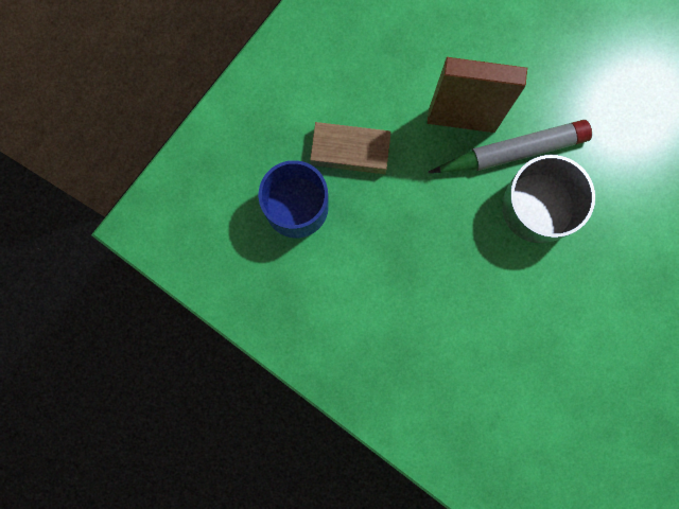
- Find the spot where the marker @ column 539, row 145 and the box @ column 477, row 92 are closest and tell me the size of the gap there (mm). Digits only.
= 10
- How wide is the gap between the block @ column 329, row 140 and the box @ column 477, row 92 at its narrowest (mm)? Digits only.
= 33
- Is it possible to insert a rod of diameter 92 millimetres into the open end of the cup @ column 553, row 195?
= No
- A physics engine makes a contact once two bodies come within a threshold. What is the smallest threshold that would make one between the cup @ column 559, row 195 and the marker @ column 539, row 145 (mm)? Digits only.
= 10
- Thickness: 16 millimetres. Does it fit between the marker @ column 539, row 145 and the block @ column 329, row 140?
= Yes
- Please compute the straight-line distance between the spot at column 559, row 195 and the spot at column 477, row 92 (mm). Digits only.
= 127
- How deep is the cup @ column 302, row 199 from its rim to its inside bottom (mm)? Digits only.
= 42
